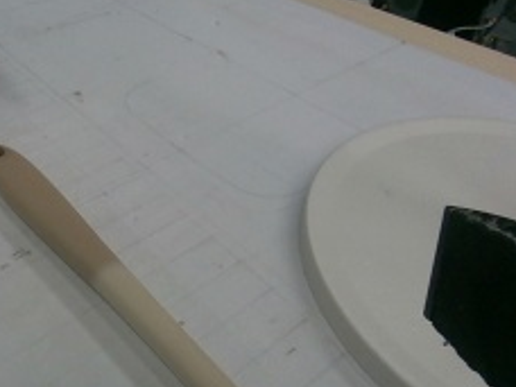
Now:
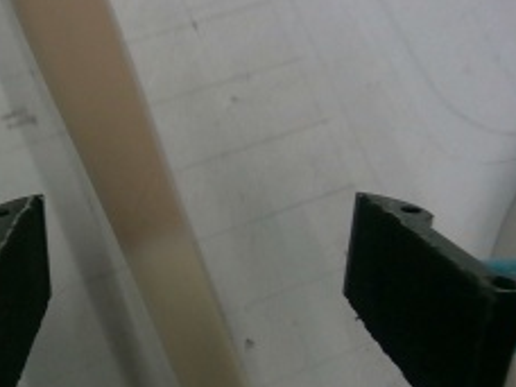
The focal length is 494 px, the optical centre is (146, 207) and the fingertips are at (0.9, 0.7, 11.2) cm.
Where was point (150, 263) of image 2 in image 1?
[107, 282]
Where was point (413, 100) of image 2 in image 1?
[228, 195]
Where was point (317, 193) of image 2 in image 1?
[194, 245]
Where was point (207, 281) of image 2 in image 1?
[146, 292]
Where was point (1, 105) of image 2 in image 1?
[9, 250]
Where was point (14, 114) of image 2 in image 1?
[17, 252]
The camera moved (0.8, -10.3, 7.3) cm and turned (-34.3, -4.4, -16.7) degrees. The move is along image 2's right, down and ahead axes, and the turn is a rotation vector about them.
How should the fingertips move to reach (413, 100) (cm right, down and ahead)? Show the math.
In image 1: (228, 195)
Lens distortion: small
Without the rotation = (228, 195) rotated by (34.3, 4.4, 16.7) degrees = (340, -106)
Disparity in y = -106 - 100 = -206 px
Pixels from centre = -106 - 207 = -313 px
Depth = (focal length · move down - pixels from centre · move ahead) / disparity = (494 · (-10.3) - (-313) · 7.3) / (-206) = (-5088.2 - (-2284.9)) / (-206) = -2803.3 / (-206) = 13.6 cm
Right of the camera = (x - centre x) · depth / focal length = (413 - 146) · 13.6 / 494 = 7.4 cm
Down from the camera = (y - centre y) · depth / focal length = (100 - 207) · 13.6 / 494 = -2.9 cm
From the fingertips = (right, down, depth) - fingertips = (7.4, -2.9, 13.6) - (0.9, 0.7, 11.2) = (6.5, -3.6, 2.4) cm
Between the fingers? no
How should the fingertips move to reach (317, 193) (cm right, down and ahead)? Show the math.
In image 1: (194, 245)
Lens distortion: small
Without the rotation = (194, 245) rotated by (34.3, 4.4, 16.7) degrees = (276, -52)
Disparity in y = -52 - 193 = -245 px
Pixels from centre = -52 - 207 = -259 px
Depth = (focal length · move down - pixels from centre · move ahead) / disparity = (494 · (-10.3) - (-259) · 7.3) / (-245) = (-5088.2 - (-1890.7)) / (-245) = -3197.5 / (-245) = 13.1 cm
Right of the camera = (x - centre x) · depth / focal length = (317 - 146) · 13.1 / 494 = 4.5 cm
Down from the camera = (y - centre y) · depth / focal length = (193 - 207) · 13.1 / 494 = -0.4 cm
From the fingertips = (right, down, depth) - fingertips = (4.5, -0.4, 13.1) - (0.9, 0.7, 11.2) = (3.6, -1.1, 1.9) cm
Between the fingers? no
